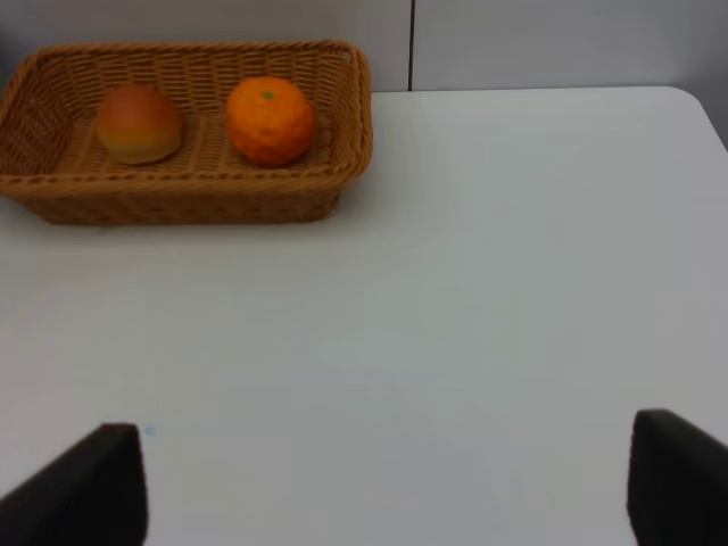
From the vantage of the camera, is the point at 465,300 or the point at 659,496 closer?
the point at 659,496

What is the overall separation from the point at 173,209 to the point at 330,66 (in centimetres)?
19.9

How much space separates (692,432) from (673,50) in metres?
0.620

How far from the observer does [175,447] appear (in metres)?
0.414

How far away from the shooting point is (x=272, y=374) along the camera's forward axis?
0.447 metres

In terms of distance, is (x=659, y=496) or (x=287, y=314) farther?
(x=287, y=314)

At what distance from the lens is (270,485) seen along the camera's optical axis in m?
0.395

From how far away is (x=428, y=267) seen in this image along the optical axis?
1.664ft

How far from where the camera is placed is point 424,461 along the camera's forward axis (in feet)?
1.318

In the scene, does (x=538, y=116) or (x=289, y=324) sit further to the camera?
(x=538, y=116)

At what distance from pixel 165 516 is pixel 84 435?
0.259 ft

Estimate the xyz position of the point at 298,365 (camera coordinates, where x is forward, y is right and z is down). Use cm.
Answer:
(45.2, -4.2, 5.8)

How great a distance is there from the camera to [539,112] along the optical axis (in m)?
0.637

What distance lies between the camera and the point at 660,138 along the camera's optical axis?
603 millimetres

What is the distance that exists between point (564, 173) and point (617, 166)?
4.5cm

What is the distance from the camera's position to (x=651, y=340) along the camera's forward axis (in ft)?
1.493

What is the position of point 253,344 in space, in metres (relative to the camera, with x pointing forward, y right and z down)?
(0.465, -0.074, 0.045)

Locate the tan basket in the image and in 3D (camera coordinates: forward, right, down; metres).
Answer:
(353, 114), at (0.547, -0.008, -0.130)
